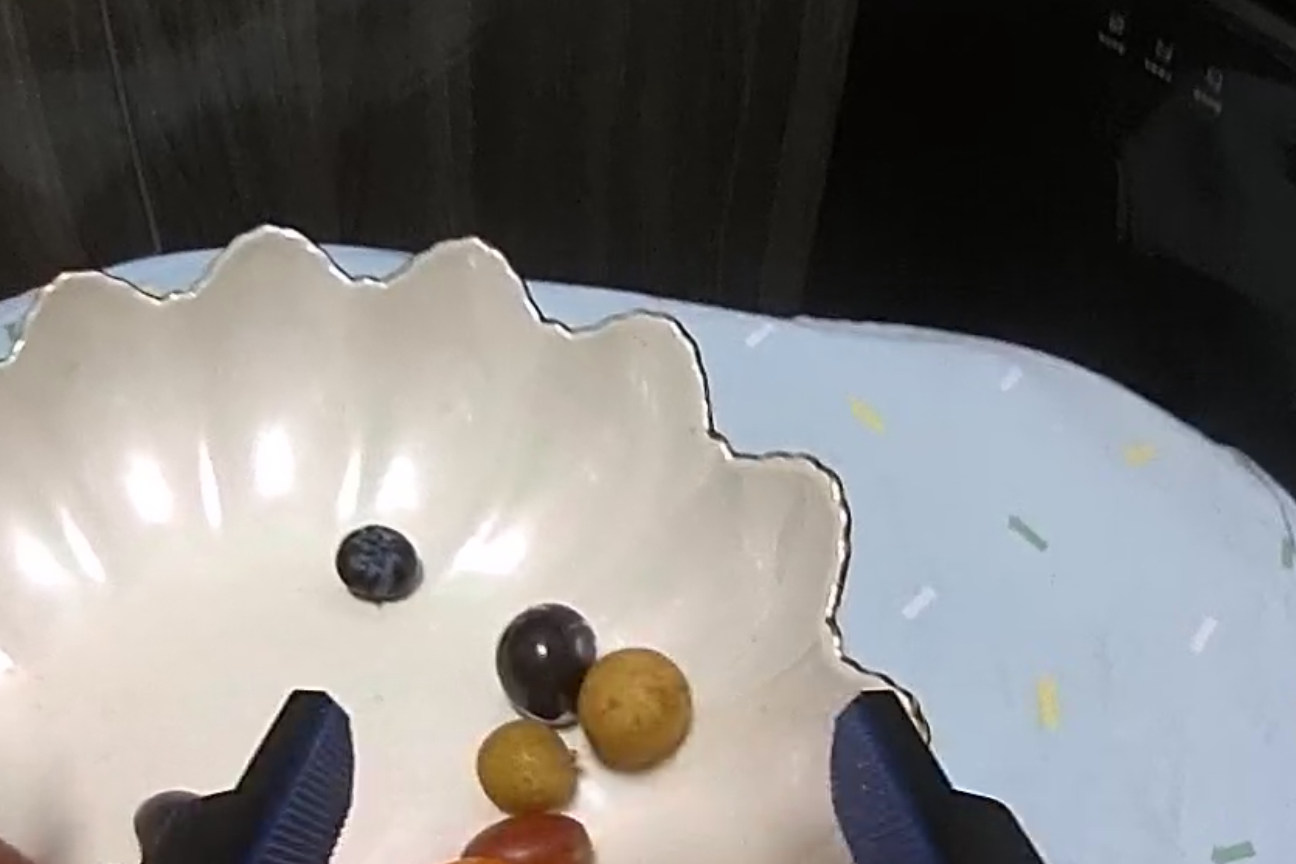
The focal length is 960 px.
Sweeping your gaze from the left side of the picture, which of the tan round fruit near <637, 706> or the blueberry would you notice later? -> The tan round fruit
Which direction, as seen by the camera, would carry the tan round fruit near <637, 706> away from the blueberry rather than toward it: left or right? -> Right
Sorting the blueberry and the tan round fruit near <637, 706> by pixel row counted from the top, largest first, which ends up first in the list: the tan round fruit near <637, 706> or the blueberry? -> The tan round fruit
